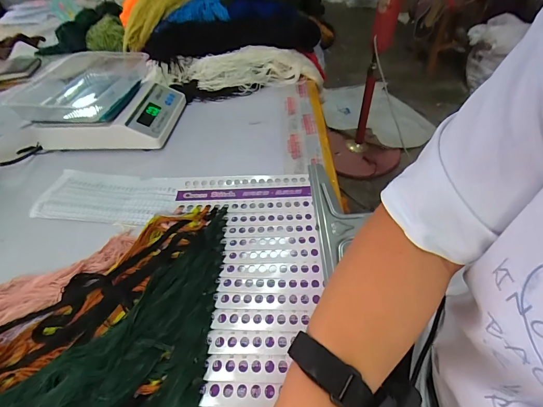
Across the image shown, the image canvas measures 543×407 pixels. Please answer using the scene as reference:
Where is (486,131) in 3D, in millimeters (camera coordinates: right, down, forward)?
(140, -47, 216)

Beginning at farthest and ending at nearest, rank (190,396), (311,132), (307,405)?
(311,132)
(190,396)
(307,405)

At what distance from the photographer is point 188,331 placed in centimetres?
35.3

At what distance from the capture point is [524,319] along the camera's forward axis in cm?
20.8

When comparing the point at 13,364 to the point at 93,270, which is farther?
the point at 93,270

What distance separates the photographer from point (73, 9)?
44.15 inches

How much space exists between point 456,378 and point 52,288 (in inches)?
17.28

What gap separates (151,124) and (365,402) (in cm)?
58.8

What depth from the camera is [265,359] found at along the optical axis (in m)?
0.341

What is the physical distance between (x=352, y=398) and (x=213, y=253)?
25.0 centimetres

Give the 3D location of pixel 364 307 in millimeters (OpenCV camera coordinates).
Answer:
(72, 81, 258)

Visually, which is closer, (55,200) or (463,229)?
(463,229)

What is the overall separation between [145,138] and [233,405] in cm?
48.3

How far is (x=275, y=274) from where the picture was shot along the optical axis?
41.4cm

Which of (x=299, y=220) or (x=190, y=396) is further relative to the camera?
(x=299, y=220)

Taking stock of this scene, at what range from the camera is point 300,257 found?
43.3 centimetres

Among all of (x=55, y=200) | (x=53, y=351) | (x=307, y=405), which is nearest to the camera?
(x=307, y=405)

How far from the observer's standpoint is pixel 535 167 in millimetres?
200

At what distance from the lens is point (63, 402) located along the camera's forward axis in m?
0.300

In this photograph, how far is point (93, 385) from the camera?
0.309 m

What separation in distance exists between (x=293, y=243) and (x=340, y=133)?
1.475 metres

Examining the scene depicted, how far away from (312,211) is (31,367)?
0.377 meters

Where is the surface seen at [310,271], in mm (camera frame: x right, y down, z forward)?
(49, 86, 416)
